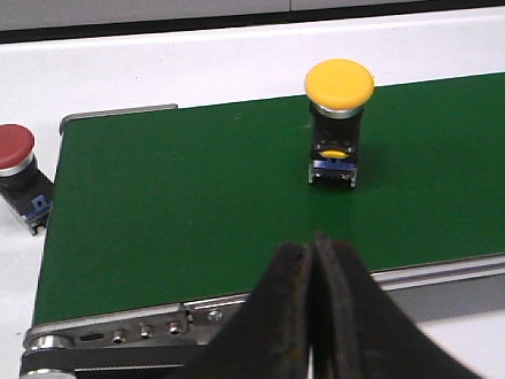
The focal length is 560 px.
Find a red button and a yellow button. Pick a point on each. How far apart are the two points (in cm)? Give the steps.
Red button: pixel (1, 147), depth ≈ 36.1 cm
Yellow button: pixel (340, 84), depth ≈ 29.2 cm
Gap in the image plane ≈ 21.4 cm
Depth gap = 36.1 − 29.2 = 6.9 cm
Straight-line distance = √(gap in the image plane² + depth gap²) = √(21.4² + 6.9²) = 22.5 cm
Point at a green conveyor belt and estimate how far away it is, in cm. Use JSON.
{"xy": [177, 203], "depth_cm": 34.0}
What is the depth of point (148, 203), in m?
0.340
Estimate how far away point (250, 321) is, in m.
0.083
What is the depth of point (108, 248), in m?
0.319
